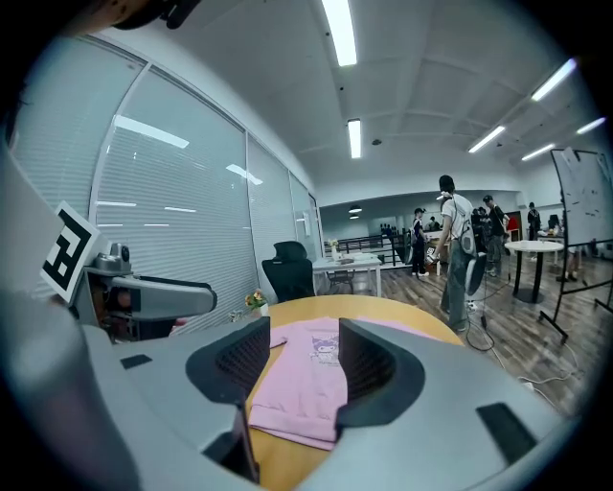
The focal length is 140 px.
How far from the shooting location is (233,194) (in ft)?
3.553

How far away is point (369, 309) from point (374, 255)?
5.387ft

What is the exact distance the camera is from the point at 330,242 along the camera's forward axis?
260.7 cm

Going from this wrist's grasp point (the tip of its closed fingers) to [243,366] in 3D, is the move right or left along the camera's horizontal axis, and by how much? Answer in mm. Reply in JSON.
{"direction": "left", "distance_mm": 30}

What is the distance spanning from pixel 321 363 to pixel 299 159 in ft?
11.578

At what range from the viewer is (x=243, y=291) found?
110.2 cm

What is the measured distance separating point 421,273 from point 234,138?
13.717 ft

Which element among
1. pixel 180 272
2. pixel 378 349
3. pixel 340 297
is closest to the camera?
pixel 378 349

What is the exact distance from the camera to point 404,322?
1.582ft

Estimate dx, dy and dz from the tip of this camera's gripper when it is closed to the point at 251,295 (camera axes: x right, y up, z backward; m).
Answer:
(-0.273, -0.204, -0.634)

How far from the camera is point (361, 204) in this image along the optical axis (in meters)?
4.576

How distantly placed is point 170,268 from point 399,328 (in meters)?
1.091

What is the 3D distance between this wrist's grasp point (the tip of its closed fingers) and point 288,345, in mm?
472

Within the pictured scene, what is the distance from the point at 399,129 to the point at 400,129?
0.082ft

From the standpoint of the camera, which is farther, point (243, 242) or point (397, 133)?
point (397, 133)

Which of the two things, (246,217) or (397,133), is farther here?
(397,133)

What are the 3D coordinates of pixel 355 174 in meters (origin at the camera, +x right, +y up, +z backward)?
(1.512, 2.135, -3.745)

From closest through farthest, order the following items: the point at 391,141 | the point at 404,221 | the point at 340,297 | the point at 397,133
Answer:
the point at 340,297 < the point at 397,133 < the point at 391,141 < the point at 404,221

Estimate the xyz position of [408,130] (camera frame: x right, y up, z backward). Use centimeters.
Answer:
(264.5, 295.1, -254.6)

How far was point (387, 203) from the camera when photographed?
14.068 feet

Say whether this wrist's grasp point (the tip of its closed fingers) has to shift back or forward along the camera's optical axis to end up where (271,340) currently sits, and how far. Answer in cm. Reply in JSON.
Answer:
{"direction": "forward", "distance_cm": 40.1}

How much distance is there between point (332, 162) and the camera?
3.878 metres

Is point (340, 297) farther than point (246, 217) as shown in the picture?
No

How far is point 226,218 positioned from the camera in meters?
1.009

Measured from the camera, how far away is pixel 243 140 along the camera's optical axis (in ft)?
3.983

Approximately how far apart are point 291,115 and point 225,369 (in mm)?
3277

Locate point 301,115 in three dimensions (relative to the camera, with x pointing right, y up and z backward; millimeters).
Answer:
(-34, 2507, -2161)
